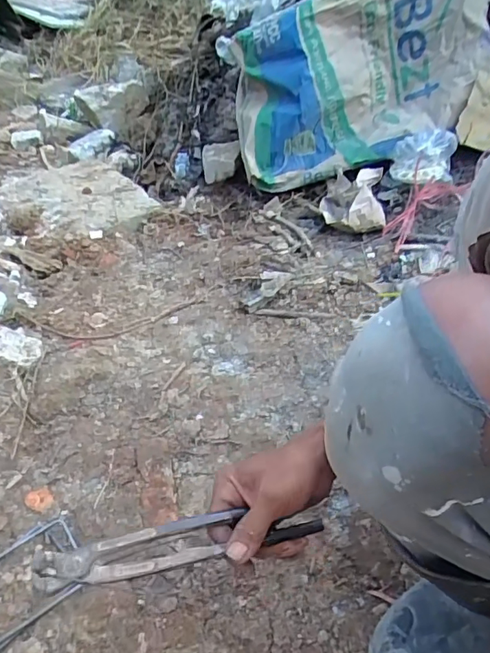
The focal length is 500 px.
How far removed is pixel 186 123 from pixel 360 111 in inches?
22.05

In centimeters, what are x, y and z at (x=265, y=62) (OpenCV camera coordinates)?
(4.9, -62.3, 124.9)

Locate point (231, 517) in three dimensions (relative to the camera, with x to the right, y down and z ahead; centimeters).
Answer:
(-1.2, 17.0, 43.0)

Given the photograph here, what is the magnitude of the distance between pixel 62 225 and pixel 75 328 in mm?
383

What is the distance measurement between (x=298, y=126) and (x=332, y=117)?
8.6cm

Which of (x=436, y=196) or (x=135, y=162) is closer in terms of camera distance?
(x=436, y=196)

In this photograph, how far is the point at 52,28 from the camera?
2.431m

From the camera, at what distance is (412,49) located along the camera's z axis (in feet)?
3.969

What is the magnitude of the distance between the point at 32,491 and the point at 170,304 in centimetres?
42.5

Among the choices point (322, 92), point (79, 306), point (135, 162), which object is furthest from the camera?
point (135, 162)

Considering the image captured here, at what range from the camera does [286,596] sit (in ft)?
1.771

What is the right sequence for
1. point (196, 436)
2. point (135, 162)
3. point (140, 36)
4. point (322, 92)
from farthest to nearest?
point (140, 36) → point (135, 162) → point (322, 92) → point (196, 436)

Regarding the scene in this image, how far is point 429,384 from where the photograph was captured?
208 mm

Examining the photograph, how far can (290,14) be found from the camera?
1.281 metres

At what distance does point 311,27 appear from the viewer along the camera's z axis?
120.1 cm

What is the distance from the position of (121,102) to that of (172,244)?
873 millimetres

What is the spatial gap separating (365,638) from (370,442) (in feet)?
1.352

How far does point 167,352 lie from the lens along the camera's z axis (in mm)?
829

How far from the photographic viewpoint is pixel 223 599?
526mm

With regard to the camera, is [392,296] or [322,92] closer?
[392,296]

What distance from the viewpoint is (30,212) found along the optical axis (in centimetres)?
122.4

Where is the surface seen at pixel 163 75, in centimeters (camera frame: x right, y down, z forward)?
(-28.4, -86.9, 183.2)

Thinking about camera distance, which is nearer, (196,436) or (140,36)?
(196,436)
